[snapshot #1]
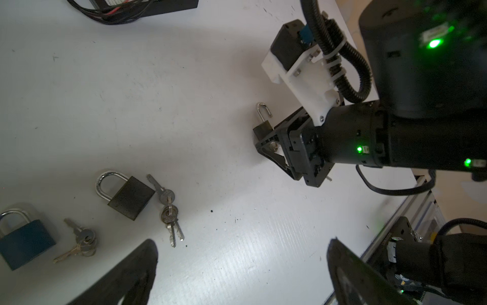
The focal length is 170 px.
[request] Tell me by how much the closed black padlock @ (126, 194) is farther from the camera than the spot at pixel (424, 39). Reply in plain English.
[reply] Roughly 9 cm farther from the camera.
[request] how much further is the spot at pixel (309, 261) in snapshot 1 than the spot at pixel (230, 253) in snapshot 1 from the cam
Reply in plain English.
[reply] Just about 5 cm.
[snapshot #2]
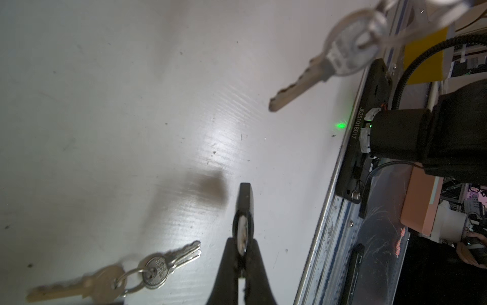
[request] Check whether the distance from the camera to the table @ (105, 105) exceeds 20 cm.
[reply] no
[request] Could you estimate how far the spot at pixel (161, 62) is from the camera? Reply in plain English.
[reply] Somewhere near 10 cm.
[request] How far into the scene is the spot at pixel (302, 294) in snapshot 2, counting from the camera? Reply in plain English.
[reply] 22 cm.
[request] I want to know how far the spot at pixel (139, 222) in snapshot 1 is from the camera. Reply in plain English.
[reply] That's 18 cm.
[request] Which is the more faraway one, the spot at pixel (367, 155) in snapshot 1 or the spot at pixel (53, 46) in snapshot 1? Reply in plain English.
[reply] The spot at pixel (53, 46) in snapshot 1 is the farther one.
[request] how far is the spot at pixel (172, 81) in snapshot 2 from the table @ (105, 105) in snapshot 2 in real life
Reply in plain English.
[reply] Roughly 4 cm.
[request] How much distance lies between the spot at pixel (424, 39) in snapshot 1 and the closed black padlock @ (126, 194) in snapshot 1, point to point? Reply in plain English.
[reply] Just about 23 cm.
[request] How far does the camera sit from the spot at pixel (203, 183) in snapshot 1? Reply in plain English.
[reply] 21 cm.
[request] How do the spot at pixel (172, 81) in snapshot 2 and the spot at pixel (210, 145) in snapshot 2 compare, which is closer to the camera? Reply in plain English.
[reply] The spot at pixel (172, 81) in snapshot 2 is the nearer one.
